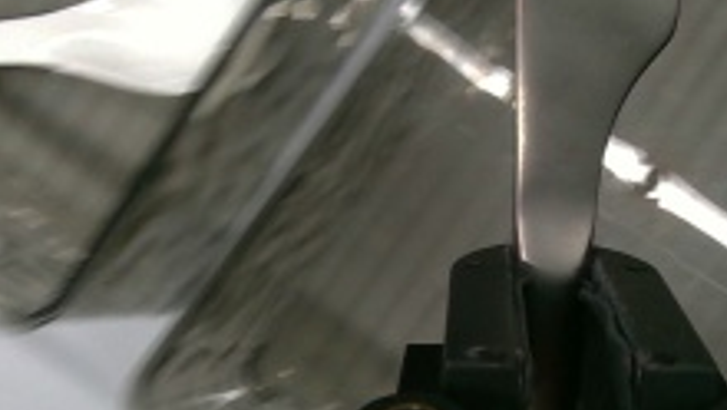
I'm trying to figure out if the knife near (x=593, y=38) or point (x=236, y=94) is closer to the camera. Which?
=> the knife near (x=593, y=38)
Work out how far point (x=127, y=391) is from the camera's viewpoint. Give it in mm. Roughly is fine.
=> about 238 mm
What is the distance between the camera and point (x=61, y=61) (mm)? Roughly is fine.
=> about 244 mm
